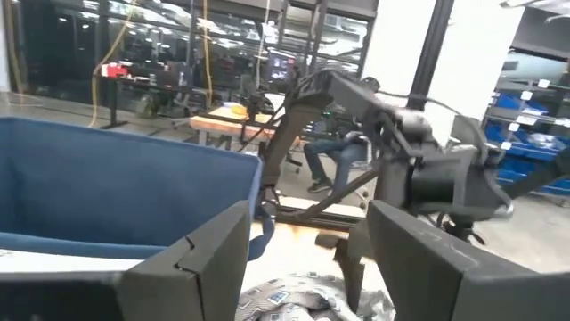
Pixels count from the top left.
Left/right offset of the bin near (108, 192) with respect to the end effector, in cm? 29.2 cm left
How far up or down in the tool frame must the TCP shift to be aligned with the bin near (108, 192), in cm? 14.1 cm down
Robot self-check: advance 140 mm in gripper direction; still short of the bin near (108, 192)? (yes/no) Yes
